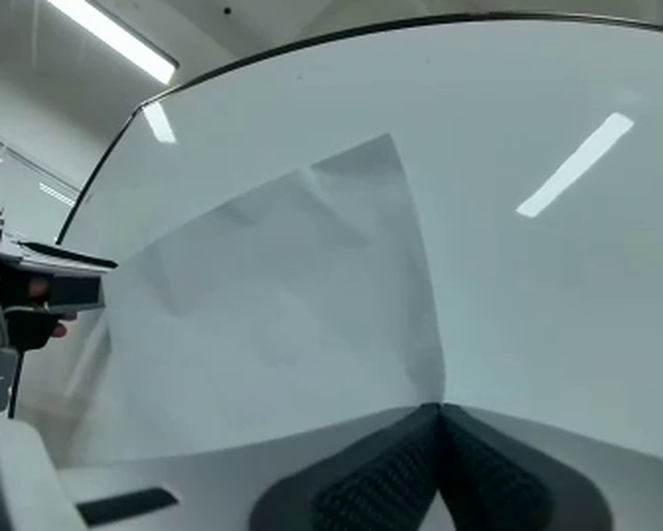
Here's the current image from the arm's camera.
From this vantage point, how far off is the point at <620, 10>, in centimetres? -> 105.7 cm
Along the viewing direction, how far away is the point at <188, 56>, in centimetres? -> 244.1 cm
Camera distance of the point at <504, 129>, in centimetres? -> 16.8 cm
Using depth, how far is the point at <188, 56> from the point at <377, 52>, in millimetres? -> 3055 mm
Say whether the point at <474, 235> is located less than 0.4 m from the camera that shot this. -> yes
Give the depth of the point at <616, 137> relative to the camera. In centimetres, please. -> 12.8 cm
